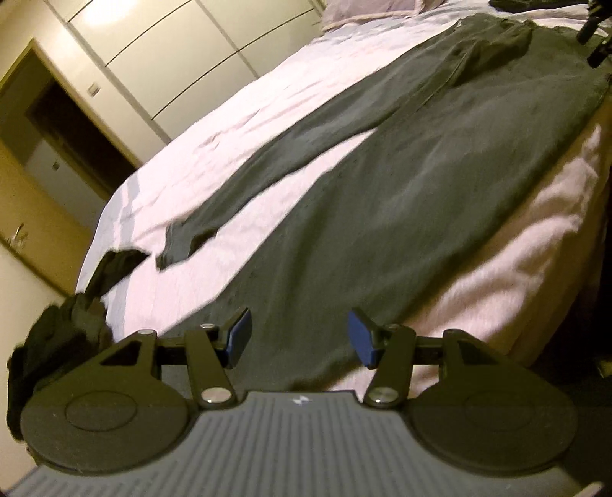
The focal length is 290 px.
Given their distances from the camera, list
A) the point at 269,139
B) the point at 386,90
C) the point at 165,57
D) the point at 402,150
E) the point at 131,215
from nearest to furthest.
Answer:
the point at 402,150 → the point at 386,90 → the point at 269,139 → the point at 131,215 → the point at 165,57

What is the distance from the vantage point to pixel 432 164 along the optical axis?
0.235 m

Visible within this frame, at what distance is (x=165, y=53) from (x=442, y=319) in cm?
235.5

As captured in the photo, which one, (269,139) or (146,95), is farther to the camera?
(146,95)

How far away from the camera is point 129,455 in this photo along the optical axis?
36 mm

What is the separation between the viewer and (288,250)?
10.75 inches

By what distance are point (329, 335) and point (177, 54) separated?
2297 millimetres

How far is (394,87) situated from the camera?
0.394m

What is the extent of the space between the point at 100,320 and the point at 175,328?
8.42 inches

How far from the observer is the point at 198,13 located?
151.2 centimetres

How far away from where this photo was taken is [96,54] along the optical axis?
1.343 meters

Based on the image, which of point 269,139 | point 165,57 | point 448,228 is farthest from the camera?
point 165,57

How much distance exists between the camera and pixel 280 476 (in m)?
0.038

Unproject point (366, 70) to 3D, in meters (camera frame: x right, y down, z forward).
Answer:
(0.156, -0.429, 0.581)

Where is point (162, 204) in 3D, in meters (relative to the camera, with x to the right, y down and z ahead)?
(-0.369, -0.113, 0.688)

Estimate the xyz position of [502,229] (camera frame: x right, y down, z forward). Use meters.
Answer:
(0.155, -0.013, 0.179)

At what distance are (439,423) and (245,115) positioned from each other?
0.895 m

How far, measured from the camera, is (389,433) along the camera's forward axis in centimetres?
4.8

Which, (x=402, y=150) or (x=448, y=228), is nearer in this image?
(x=448, y=228)

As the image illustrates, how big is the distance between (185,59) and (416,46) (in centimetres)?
191.6

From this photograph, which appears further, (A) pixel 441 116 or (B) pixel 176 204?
(B) pixel 176 204

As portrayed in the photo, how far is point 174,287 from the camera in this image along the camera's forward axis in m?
0.372

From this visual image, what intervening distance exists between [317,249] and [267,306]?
0.069 meters
